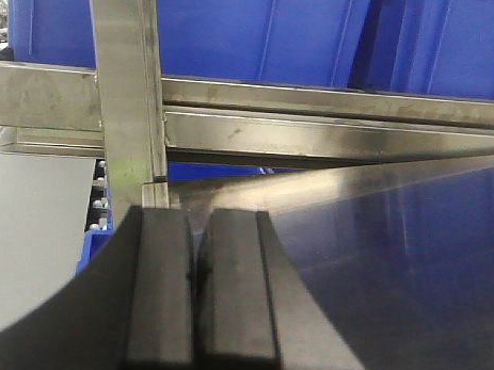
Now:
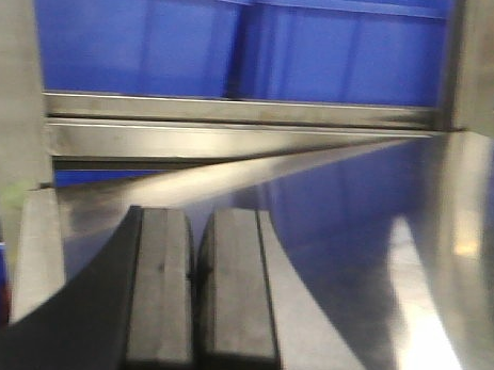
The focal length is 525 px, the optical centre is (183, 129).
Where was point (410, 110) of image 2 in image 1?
out of view
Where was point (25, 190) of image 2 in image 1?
[140, 183]
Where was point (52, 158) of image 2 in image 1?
[168, 149]
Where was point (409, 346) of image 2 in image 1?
out of view
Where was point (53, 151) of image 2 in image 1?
[169, 143]
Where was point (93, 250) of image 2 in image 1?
hidden
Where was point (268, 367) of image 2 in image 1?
on the gripper
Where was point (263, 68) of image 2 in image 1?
[401, 56]
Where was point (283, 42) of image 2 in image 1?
[429, 26]
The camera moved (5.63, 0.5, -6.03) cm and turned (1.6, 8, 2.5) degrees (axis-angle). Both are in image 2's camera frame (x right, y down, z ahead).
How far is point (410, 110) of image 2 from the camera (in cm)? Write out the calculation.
Match in image 1: out of view, so can't triangulate
Estimated depth ≈ 74.6 cm
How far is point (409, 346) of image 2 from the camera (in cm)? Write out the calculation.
Match in image 1: out of view, so can't triangulate
Estimated depth ≈ 32.0 cm
